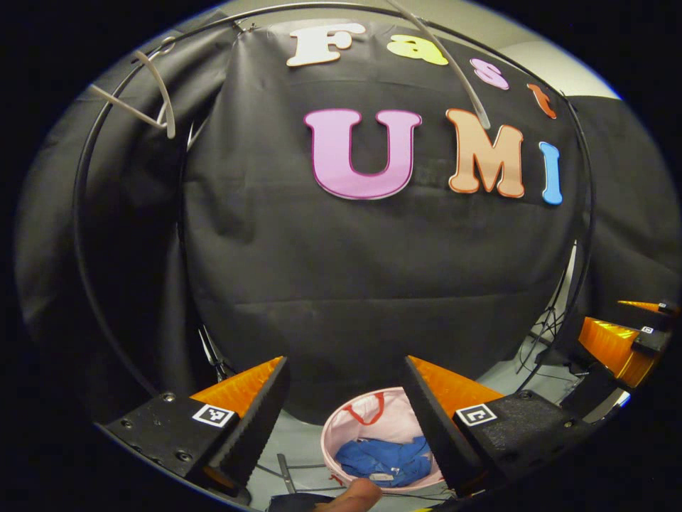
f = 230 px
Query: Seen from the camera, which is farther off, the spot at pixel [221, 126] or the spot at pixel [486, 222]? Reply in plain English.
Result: The farther one is the spot at pixel [486, 222].
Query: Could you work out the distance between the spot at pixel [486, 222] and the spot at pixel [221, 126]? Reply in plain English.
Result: About 31.9 inches apart.
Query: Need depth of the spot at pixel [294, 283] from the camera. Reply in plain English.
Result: Roughly 22.5 inches.
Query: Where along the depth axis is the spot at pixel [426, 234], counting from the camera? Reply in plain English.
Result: Roughly 22.6 inches from the viewpoint.
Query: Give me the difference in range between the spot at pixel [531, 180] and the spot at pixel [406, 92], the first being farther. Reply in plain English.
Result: Looks like 3.1 inches.
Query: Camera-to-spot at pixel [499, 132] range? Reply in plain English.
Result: 18.8 inches or so.
